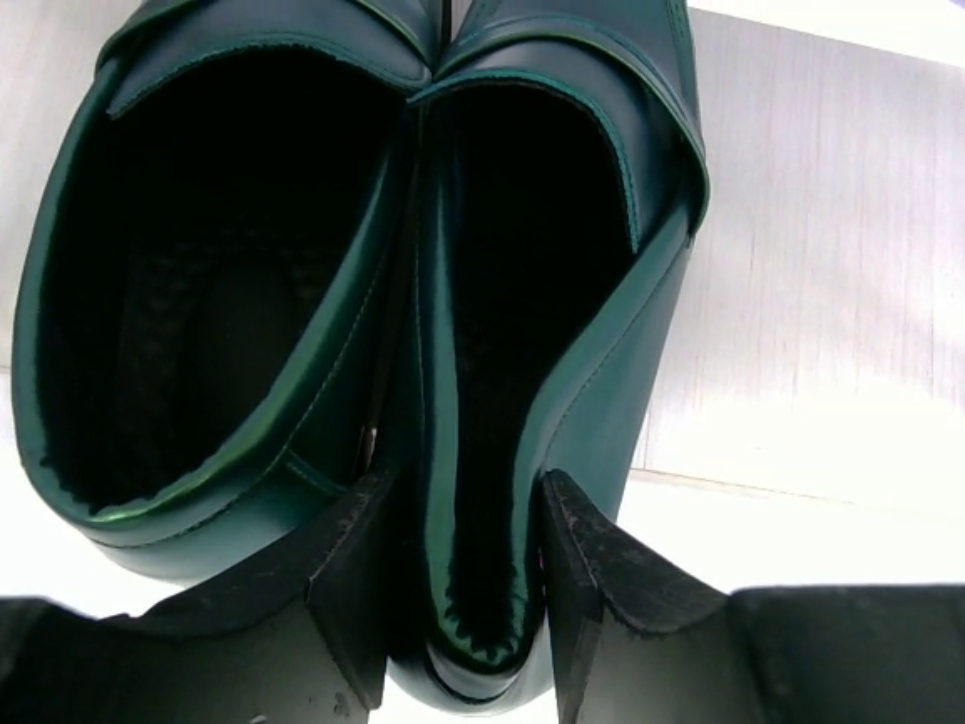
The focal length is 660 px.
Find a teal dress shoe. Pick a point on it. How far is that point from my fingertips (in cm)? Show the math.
Where the fingertips would meet: at (470, 481), depth ≈ 14.9 cm
Teal dress shoe: at (203, 291), depth ≈ 19.1 cm
Ahead = object depth - fingertip depth = 19.1 - 14.9 = 4.2 cm
Right of the fingertips ≈ -8.0 cm
Down from the fingertips ≈ -5.1 cm
Total distance = sqrt(ahead^2 + right^2 + down^2) = sqrt(4.2^2 + (-8.0)^2 + (-5.1)^2) = 10.4 cm
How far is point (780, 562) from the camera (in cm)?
29.9
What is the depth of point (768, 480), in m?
0.24
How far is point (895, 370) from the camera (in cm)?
25.3
